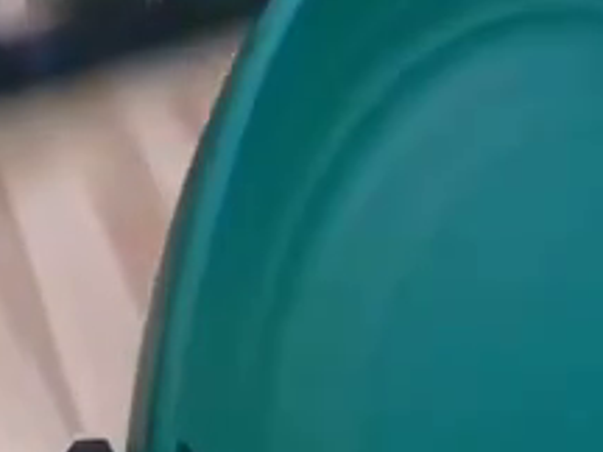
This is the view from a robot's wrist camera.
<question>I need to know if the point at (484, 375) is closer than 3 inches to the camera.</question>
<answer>No.</answer>
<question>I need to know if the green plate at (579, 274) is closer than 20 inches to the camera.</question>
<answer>Yes.</answer>
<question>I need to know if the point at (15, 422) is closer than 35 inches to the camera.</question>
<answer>Yes.</answer>
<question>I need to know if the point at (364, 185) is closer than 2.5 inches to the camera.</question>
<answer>No.</answer>
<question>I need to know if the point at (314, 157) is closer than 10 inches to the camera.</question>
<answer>Yes.</answer>
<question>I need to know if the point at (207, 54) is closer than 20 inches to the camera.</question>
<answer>No.</answer>
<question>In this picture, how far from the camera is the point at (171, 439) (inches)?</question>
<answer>4 inches.</answer>
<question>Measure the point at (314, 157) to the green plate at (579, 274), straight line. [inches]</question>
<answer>2 inches.</answer>
